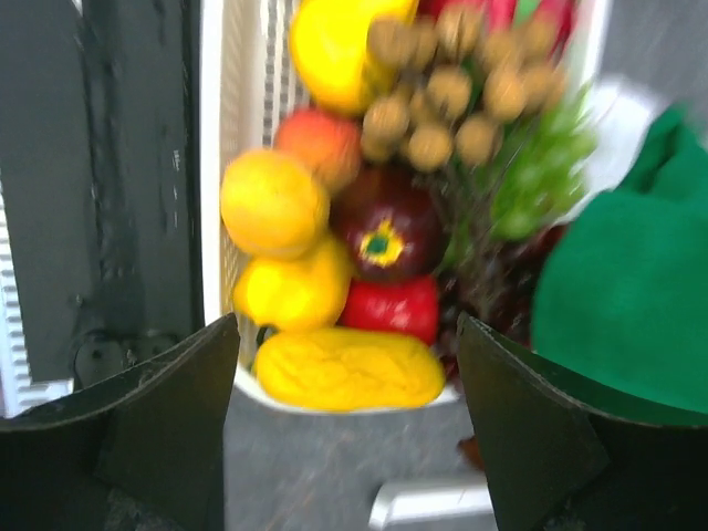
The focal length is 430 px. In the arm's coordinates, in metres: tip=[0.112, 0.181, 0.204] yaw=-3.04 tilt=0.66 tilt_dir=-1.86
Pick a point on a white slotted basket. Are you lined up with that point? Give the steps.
White slotted basket: pixel (251, 87)
Spot straight below the gripper: (296, 258)
Offset right in the image ≈ -0.012 m
Offset up in the image ≈ 0.101 m
Image right, in the arm's axes = (cos(yaw), sin(yaw)) = (cos(-3.04), sin(-3.04)) = (-0.995, -0.101)
Image up, in the arm's axes = (-sin(yaw), cos(yaw)) = (0.101, -0.995)
Move = offset right × image right + offset up × image up = -0.012 × (-0.995, -0.101) + 0.101 × (0.101, -0.995) = (0.022, -0.099) m
New position = tip + move = (0.112, 0.181) + (0.022, -0.099) = (0.134, 0.082) m
Distance to move = √(0.022² + (-0.099)²) = 0.101 m
Lined up (within 0.02 m)? 0.101 ≥ 0.02, so no
